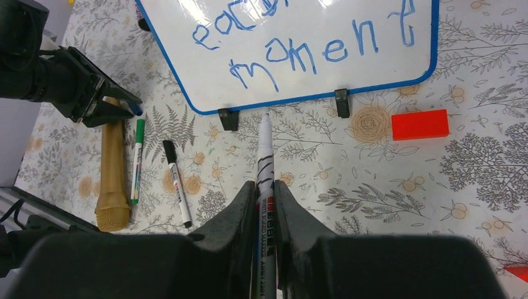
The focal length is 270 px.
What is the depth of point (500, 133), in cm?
24.9
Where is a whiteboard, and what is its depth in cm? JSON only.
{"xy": [257, 53], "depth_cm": 30.1}
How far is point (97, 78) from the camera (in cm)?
37.4
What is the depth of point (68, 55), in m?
0.38
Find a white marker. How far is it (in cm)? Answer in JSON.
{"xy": [264, 276], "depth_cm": 10.2}
